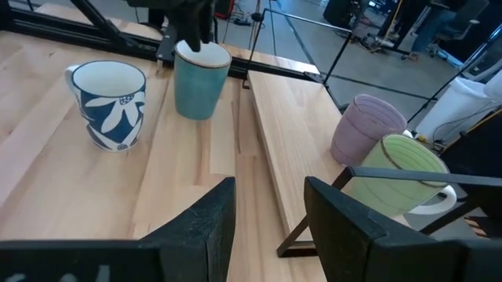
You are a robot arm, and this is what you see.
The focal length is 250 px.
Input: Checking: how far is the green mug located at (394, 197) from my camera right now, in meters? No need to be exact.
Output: Its depth is about 0.30 meters.
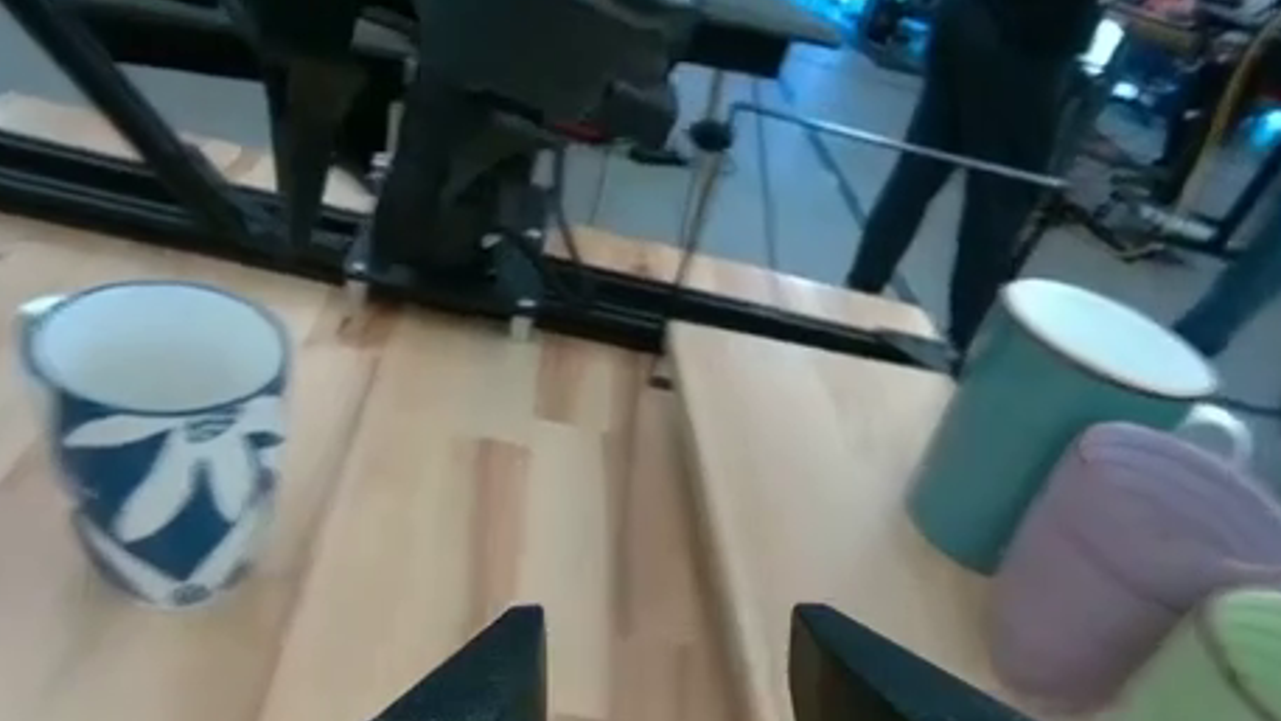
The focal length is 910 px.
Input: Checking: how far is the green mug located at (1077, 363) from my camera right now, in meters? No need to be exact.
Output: Its depth is about 0.37 meters.
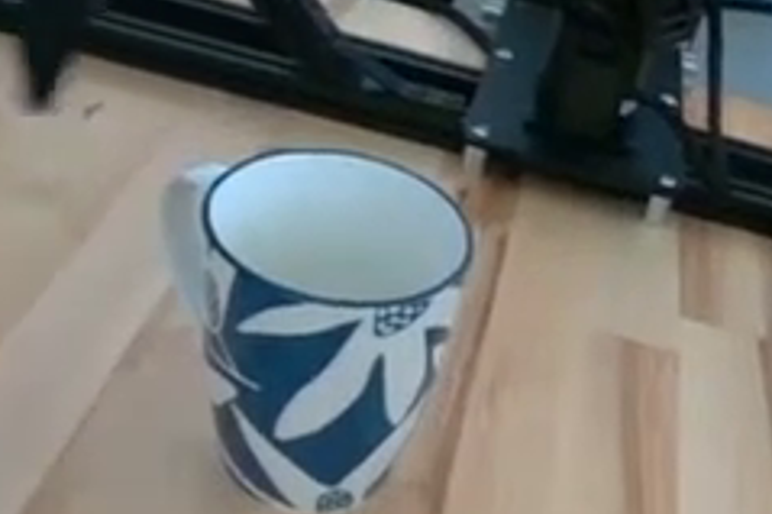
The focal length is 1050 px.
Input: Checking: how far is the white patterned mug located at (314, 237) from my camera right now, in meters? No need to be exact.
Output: Its depth is about 0.36 meters.
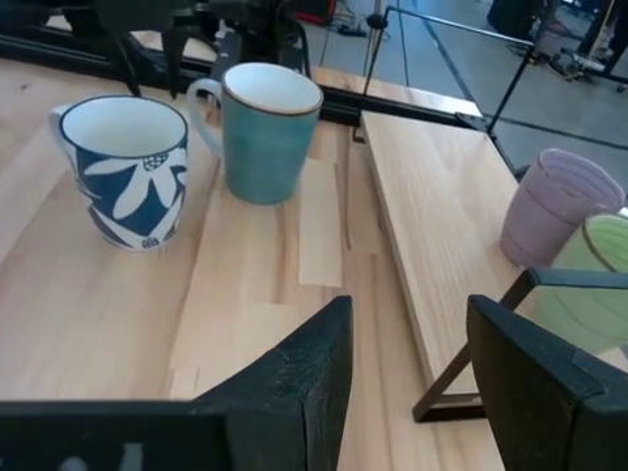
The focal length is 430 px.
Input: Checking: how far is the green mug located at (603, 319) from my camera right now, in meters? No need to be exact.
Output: Its depth is about 0.31 meters.
